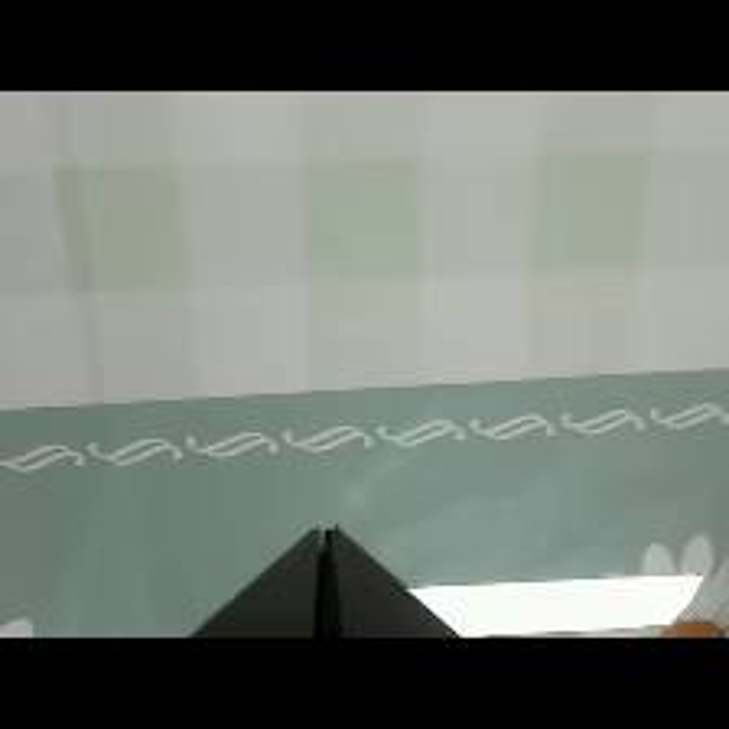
How far away from the viewer does the spot at pixel (21, 148) sit, in cm?
Close to 25.4 cm.
Does the spot at pixel (398, 154) or the spot at pixel (96, 610) sit farther from the camera?
The spot at pixel (96, 610) is more distant.
Work out whether the spot at pixel (681, 437) or the spot at pixel (408, 600) is the more distant one.
The spot at pixel (681, 437), I'd say.
From this vantage point, how far off is the spot at pixel (235, 112), in cm?
Maybe 25.7 cm.
how far apart the spot at pixel (681, 437) and the spot at pixel (96, 610)
Measure in cm.
25.6 cm
